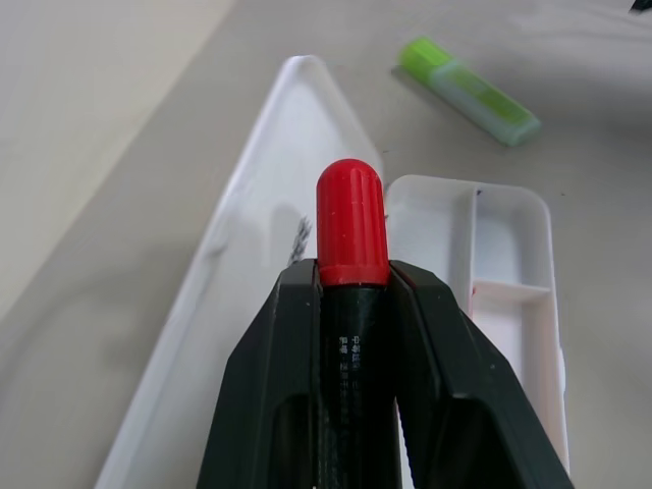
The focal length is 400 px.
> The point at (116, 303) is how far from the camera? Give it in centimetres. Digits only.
23.1
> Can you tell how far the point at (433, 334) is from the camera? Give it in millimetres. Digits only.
64
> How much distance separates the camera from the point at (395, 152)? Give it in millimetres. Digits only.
261
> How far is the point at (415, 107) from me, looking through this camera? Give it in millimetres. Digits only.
280
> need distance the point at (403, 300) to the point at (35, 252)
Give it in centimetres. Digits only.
27.8
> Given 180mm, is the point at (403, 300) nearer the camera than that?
Yes
